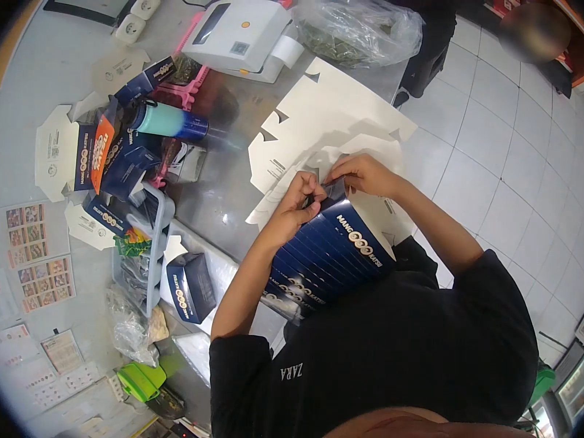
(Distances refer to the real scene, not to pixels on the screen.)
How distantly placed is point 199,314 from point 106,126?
53.7 cm

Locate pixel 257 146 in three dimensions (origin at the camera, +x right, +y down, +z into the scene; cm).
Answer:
(-8.4, -17.6, 52.2)

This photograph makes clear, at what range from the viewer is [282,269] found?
0.383m

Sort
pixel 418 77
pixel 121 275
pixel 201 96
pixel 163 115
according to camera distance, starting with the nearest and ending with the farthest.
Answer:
1. pixel 163 115
2. pixel 201 96
3. pixel 121 275
4. pixel 418 77

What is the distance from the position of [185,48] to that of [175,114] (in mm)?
173

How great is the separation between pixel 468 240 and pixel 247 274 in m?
0.366

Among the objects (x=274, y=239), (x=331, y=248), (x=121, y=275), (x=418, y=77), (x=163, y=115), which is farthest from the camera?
(x=418, y=77)

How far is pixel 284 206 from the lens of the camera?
0.328 metres

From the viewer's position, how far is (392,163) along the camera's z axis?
121.0cm

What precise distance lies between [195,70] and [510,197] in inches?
72.05

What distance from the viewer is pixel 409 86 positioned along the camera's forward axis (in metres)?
1.028

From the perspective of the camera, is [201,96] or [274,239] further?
[201,96]

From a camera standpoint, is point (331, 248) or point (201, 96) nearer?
point (331, 248)

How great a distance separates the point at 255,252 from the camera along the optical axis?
1.117ft

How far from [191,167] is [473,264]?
681 millimetres

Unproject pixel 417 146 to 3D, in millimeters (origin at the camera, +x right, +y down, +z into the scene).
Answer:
(752, -437, 1147)

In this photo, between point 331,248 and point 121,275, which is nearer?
point 331,248

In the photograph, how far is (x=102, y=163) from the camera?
0.373 metres

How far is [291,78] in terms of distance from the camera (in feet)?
1.592

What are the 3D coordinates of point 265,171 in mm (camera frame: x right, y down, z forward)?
(-65, -113, 524)

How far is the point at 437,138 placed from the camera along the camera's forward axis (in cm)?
109.4

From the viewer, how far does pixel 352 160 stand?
363 millimetres

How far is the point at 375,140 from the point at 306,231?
0.211 meters
